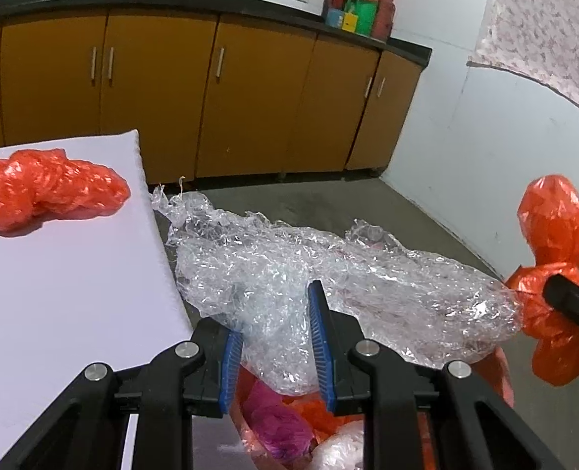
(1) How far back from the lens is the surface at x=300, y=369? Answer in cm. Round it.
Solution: roughly 10 cm
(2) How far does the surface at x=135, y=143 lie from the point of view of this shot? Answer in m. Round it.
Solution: roughly 0.36 m
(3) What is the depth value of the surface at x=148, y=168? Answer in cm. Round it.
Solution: roughly 104 cm
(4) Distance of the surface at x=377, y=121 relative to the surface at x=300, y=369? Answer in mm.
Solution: roughly 1578 mm
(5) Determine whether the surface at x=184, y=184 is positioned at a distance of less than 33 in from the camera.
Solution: no
